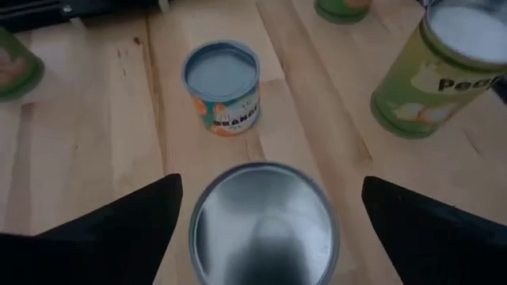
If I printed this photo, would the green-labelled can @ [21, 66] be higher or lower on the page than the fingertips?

higher

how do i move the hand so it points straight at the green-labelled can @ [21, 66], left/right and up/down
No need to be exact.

255 mm to the left, 42 mm up

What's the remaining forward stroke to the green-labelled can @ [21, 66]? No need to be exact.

180 mm

